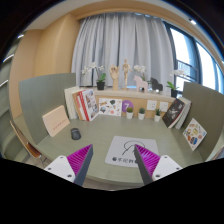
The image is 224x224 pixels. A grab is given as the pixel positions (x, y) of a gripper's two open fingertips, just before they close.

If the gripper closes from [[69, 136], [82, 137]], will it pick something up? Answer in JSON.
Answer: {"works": true}

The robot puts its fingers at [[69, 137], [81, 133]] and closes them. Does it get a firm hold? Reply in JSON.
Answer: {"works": true}

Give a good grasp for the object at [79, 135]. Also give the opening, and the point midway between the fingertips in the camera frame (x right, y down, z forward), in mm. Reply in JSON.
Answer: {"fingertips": [[70, 135], [81, 132]], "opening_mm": 76, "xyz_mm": [-226, 141, 498]}

